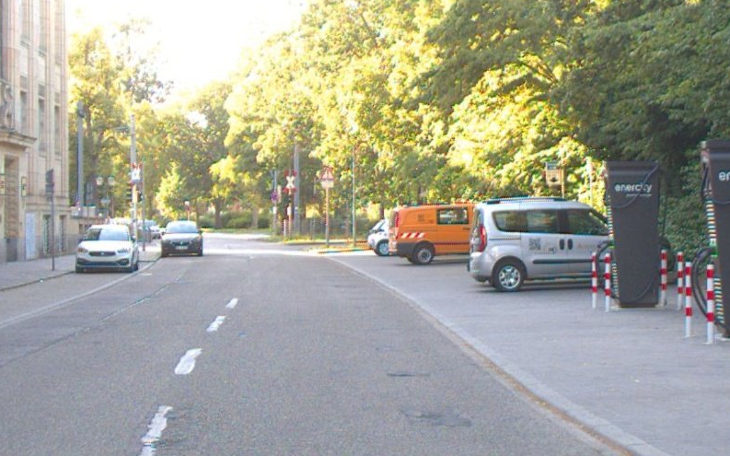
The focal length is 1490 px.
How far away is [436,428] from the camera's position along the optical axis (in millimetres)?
11601

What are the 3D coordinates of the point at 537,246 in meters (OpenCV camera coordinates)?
(3.64, 0.36, 31.48)

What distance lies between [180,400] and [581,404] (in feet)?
11.5

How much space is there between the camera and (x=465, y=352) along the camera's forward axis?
18473 millimetres

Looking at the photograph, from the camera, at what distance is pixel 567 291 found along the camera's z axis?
102 feet

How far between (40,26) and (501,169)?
18.4 m

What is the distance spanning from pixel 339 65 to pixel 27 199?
82.1 ft

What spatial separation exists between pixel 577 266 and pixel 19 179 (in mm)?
25121

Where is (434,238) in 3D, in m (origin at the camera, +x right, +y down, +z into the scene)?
(2.36, 0.32, 50.76)

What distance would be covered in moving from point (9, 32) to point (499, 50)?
1807cm

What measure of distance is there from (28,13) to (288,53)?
2243 centimetres

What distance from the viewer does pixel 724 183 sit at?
1851cm

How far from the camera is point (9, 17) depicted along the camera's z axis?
50213 mm

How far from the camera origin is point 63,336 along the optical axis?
2133cm

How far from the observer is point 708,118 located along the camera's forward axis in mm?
28419

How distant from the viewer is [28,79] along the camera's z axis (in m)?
53.5

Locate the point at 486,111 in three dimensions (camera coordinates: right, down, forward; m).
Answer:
(3.92, -3.59, 47.85)

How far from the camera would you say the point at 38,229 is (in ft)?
177
